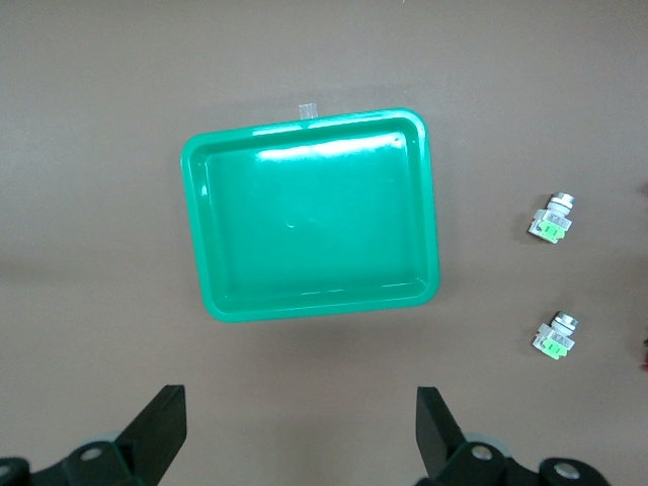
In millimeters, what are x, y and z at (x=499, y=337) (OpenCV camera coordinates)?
(252, 132, 570)

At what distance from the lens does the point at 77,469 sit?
0.321 feet

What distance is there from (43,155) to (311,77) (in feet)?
1.33

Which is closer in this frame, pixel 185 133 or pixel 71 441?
pixel 185 133

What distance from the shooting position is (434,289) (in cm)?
54.0

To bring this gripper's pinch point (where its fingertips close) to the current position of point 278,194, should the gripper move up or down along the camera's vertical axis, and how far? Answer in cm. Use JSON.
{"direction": "up", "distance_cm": 13.6}

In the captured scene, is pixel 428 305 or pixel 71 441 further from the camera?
pixel 71 441

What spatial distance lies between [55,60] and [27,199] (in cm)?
20.5

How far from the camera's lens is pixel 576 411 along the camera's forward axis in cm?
58.2

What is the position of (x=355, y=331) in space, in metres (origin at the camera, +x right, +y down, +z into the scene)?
(0.043, 0.125, 0.582)

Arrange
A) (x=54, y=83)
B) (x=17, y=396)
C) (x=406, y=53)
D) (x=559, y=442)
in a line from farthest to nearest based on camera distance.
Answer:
(x=17, y=396) > (x=559, y=442) > (x=54, y=83) > (x=406, y=53)

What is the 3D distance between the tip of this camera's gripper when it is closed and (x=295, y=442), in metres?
0.52

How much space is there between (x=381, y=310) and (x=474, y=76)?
13.50 inches

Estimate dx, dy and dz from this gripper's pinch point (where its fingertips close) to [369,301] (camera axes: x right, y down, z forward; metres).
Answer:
(0.068, 0.012, 0.382)

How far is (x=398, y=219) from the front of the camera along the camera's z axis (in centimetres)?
55.1

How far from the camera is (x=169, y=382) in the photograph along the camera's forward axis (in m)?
0.61

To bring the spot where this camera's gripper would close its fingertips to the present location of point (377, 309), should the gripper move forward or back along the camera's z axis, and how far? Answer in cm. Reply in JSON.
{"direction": "forward", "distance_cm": 38.2}

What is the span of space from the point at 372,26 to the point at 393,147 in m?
0.16

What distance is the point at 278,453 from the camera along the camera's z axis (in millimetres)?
623

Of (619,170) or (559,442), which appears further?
(559,442)

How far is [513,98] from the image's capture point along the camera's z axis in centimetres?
51.5

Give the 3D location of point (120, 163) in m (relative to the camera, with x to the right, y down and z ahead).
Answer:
(-0.297, -0.121, 0.561)

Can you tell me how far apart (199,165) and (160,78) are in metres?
0.13

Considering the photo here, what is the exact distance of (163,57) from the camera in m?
0.53

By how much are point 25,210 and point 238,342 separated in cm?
37.4

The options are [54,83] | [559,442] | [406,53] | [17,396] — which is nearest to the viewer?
[406,53]

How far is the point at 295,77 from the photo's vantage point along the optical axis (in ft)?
1.73
